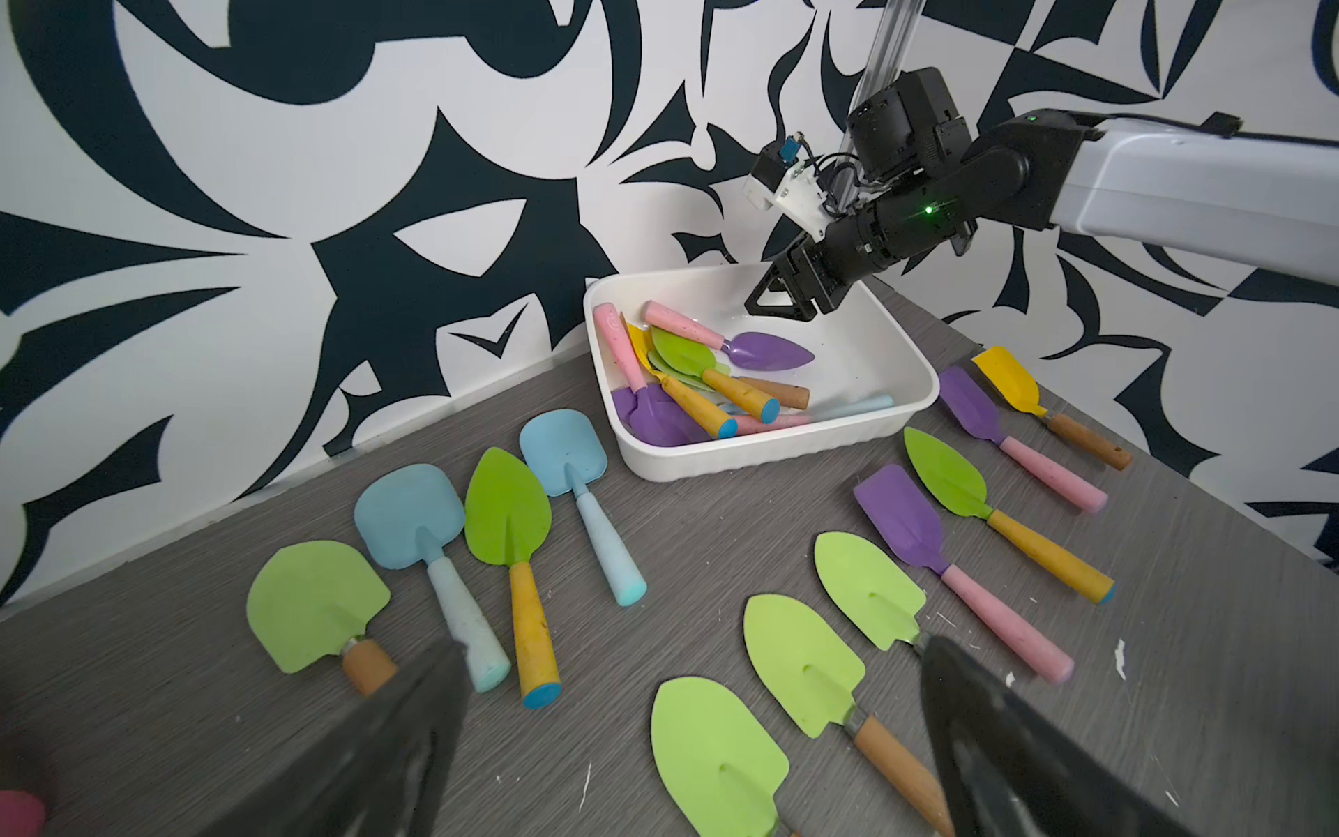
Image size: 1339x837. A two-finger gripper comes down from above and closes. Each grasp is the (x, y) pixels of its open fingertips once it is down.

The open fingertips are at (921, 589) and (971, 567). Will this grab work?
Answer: Yes

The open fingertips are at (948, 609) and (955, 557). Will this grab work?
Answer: Yes

